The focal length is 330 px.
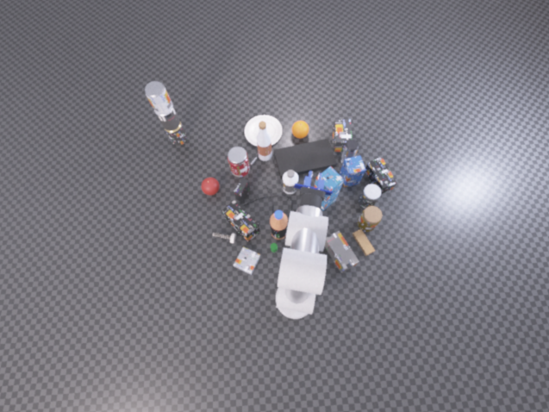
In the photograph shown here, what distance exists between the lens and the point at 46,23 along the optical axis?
1.814m

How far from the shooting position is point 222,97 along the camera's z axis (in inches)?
63.15

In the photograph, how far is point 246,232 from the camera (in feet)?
4.100

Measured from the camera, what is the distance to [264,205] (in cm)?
139.3

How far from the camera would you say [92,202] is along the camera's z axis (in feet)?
4.640

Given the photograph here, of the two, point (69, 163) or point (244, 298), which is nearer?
point (244, 298)

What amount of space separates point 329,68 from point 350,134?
0.452 metres

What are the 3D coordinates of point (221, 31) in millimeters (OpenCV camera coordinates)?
(-281, -931, 1766)

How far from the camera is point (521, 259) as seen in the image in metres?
1.288

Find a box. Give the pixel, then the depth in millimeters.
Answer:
[242, 190], 1328 millimeters

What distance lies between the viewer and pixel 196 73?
5.455ft

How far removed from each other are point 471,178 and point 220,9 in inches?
61.26

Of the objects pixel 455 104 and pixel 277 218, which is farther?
pixel 455 104

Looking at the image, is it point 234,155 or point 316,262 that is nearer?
point 316,262

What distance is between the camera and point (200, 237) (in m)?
1.347

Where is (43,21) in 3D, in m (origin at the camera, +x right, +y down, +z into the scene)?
(-1.270, -1.012, 1.819)

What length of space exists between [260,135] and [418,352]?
3.238 ft

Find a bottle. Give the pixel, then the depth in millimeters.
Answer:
(290, 182), 1317 millimeters

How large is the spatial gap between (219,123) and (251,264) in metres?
0.689
